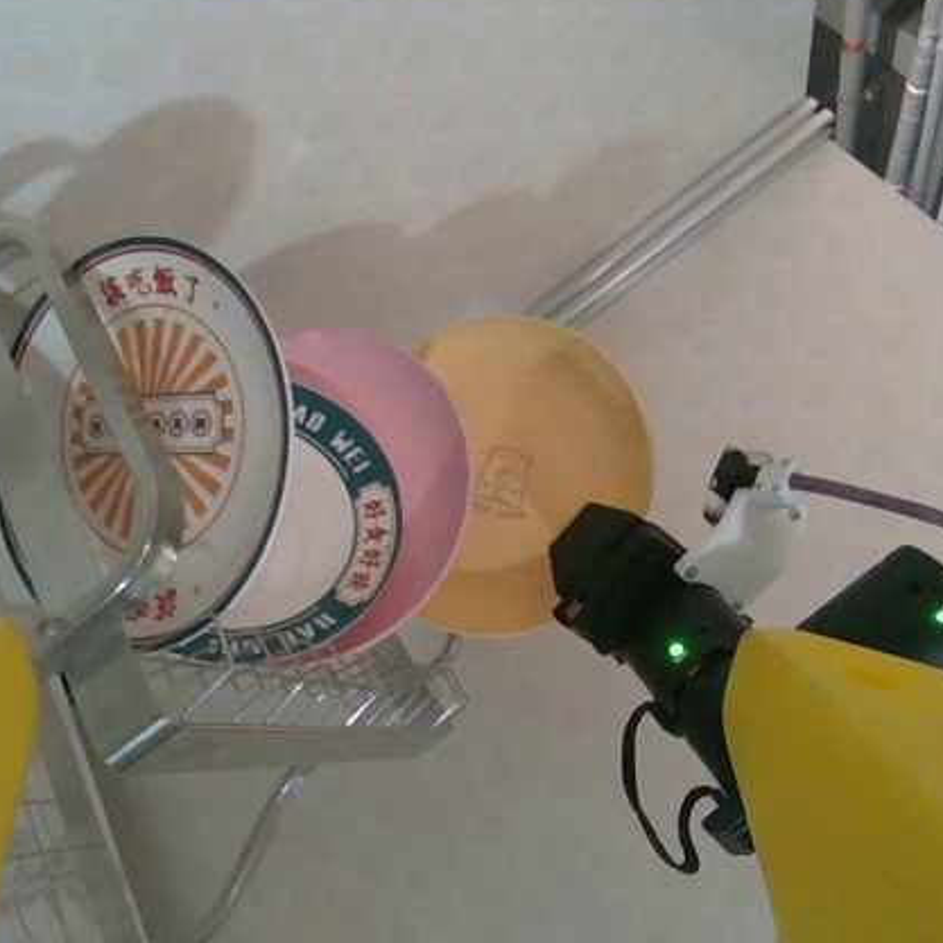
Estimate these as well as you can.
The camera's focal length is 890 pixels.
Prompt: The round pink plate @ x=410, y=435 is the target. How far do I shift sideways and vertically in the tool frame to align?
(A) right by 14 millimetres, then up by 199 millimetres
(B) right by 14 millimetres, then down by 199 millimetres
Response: B

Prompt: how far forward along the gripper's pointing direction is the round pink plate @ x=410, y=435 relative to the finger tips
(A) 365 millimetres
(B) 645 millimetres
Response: A

